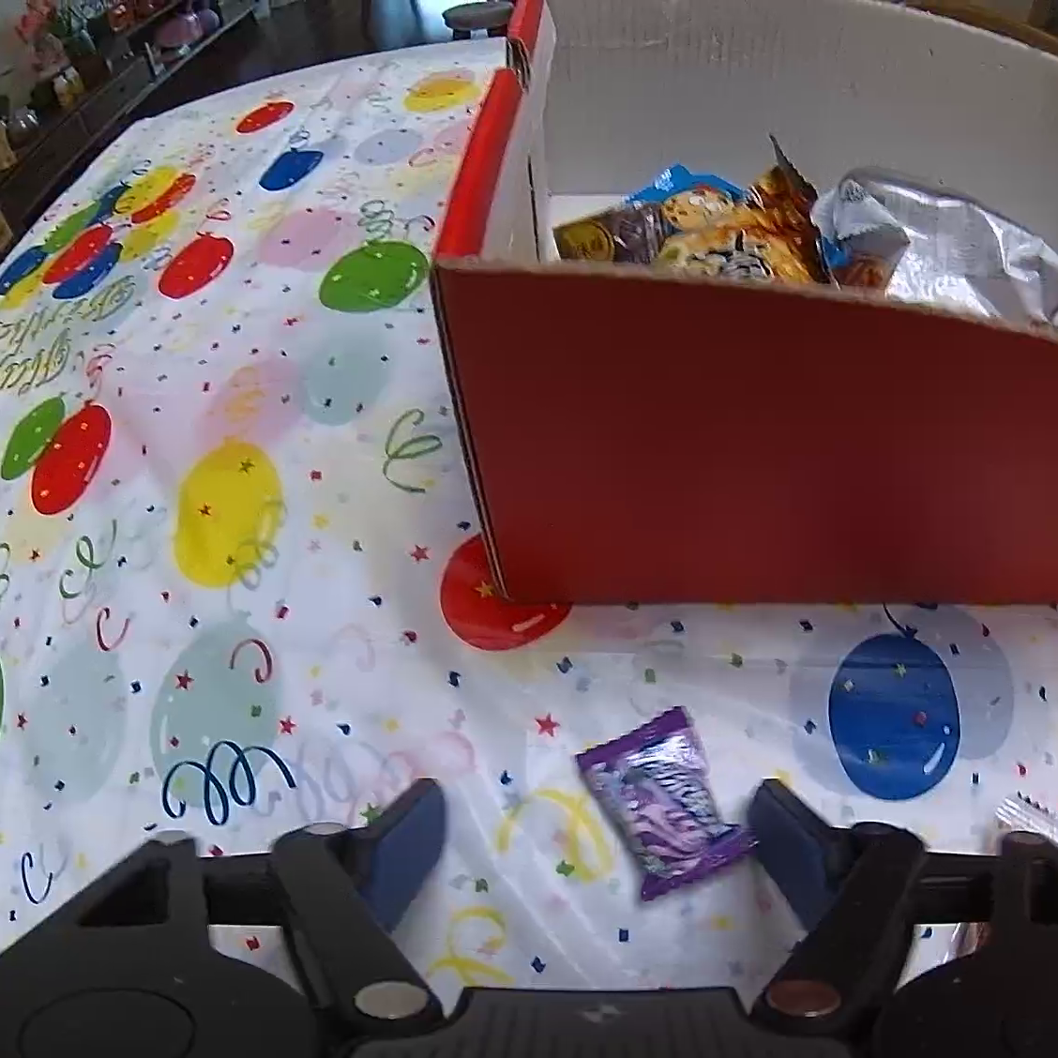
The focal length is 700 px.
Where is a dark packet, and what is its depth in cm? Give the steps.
Location: (644, 777)
Edge pixels: (630, 733), (702, 877)
Apparent span = sqrt((702 - 630)**2 + (877 - 733)**2) = 161 px
True span ~ 3.9 cm
Depth = focal length * true span / apparent span = 700 * 3.9 / 161 = 17.0 cm
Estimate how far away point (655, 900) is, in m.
0.154
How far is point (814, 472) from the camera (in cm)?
12.6
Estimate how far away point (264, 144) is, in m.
0.312
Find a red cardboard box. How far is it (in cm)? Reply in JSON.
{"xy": [665, 438], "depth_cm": 11.8}
